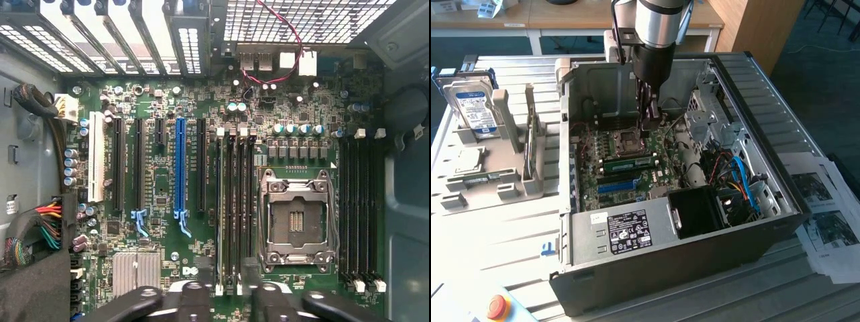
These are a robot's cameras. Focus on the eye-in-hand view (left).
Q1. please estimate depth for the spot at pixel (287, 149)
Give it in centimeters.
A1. The distance from the camera to the spot at pixel (287, 149) is 26.4 cm.

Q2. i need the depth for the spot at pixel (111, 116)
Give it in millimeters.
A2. The z-distance from the camera to the spot at pixel (111, 116) is 258 mm.

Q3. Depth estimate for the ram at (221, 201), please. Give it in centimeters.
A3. The estimated depth of the ram at (221, 201) from the camera is 26.0 cm.

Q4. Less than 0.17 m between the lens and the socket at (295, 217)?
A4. no

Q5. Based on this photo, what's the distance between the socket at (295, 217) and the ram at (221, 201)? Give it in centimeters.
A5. In the real scene, the socket at (295, 217) and the ram at (221, 201) are separated by 7.7 cm, point to point.

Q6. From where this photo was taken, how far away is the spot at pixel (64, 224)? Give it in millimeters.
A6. The distance between the lens and the spot at pixel (64, 224) is 240 mm.

